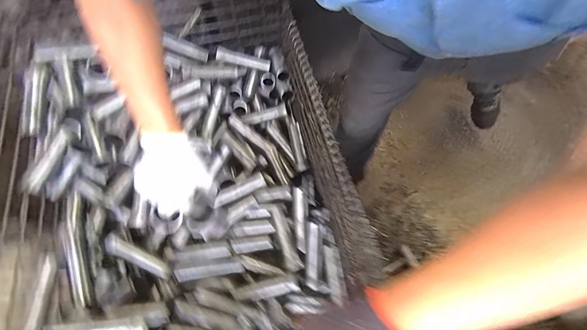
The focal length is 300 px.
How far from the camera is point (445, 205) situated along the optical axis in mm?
1184

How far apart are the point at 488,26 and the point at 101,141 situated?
35.48 inches

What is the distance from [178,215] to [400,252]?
2.890 feet

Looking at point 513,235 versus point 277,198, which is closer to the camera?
point 513,235

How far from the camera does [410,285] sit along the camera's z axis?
26.4 cm

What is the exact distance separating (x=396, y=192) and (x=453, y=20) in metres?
1.001

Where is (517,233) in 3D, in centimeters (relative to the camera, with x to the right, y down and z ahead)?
(17.2, 5.2, 23.2)

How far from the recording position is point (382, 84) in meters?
0.670

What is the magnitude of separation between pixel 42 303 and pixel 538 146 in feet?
5.676

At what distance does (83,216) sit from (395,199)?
3.446 feet

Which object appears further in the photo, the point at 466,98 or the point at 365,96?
the point at 466,98

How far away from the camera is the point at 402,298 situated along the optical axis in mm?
261

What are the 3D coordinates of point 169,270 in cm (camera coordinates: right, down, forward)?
(-33.4, 28.3, 81.2)

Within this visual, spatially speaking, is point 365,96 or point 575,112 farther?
point 575,112

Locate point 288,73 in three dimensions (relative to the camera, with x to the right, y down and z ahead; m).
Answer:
(-0.019, -0.314, 1.038)

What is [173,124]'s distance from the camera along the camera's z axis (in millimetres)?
430

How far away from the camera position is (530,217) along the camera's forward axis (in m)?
0.231

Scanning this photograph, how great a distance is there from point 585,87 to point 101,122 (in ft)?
6.065

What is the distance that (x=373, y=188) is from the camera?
1.219 m

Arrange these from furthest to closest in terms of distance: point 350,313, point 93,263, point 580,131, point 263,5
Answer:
1. point 580,131
2. point 263,5
3. point 93,263
4. point 350,313

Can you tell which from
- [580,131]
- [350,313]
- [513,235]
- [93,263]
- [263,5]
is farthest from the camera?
[580,131]

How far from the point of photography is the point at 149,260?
790 millimetres

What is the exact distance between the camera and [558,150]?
1.232 meters
